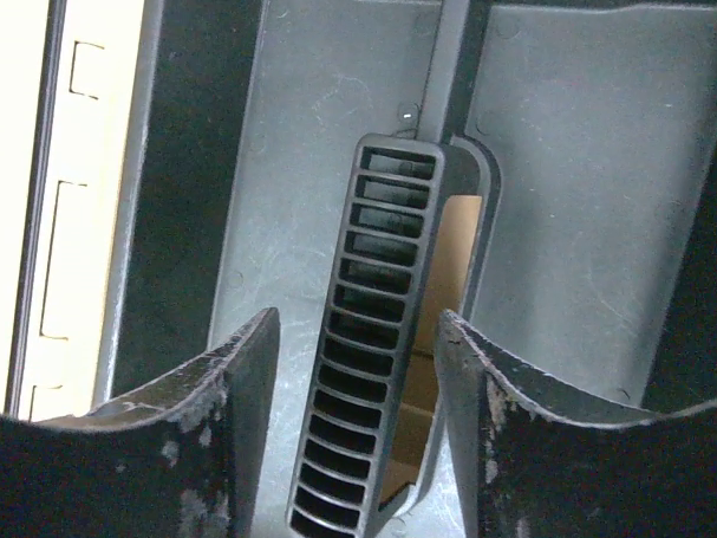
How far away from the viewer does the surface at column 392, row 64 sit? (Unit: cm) 17.5 cm.
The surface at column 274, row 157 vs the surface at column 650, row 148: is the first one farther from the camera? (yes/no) Yes.
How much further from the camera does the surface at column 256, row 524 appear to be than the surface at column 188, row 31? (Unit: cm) 3.8 cm.
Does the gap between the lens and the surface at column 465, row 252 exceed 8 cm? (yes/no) Yes.
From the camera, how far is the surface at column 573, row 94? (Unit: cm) 15.6 cm.
